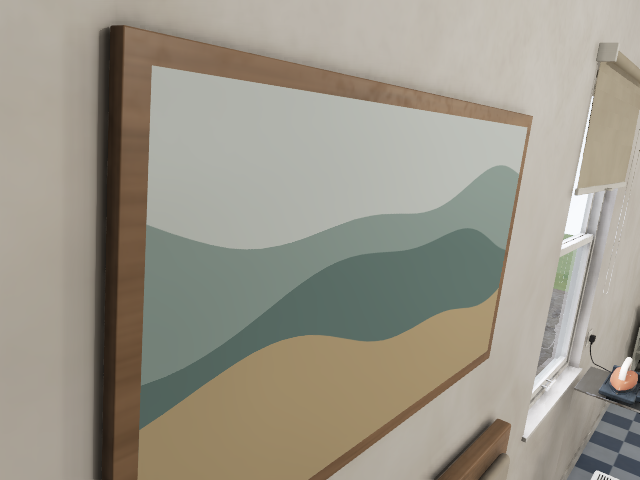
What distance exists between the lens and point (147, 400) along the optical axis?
1.921ft

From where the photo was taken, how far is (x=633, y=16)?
214.5cm

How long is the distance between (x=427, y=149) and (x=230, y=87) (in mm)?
480

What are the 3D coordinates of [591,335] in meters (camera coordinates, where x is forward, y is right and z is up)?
(2.912, 1.442, -0.507)

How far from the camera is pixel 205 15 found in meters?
0.567

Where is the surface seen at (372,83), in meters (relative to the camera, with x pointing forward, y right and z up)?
(0.793, 0.076, 0.226)

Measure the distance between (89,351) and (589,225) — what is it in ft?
8.938

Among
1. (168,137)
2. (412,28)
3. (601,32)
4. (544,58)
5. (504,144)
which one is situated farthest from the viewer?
(601,32)

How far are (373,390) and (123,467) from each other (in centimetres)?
52.3

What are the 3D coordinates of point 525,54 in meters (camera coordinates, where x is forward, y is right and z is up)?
(1.311, 0.491, 0.444)

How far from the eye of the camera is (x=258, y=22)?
626 millimetres

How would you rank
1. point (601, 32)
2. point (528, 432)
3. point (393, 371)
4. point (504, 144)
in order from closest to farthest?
point (393, 371) < point (504, 144) < point (601, 32) < point (528, 432)

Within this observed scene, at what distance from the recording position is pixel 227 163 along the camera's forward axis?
604mm

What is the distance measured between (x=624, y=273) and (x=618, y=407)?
1449 millimetres

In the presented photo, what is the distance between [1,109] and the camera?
0.434 meters

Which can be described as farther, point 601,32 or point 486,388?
point 601,32

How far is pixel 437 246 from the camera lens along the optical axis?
1091mm

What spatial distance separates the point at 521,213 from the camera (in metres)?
1.550

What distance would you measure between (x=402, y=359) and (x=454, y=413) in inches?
19.22

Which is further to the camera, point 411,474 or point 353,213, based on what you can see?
point 411,474

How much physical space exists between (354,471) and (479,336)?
534mm

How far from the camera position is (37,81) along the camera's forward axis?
450 millimetres

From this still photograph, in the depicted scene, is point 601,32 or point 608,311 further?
point 608,311
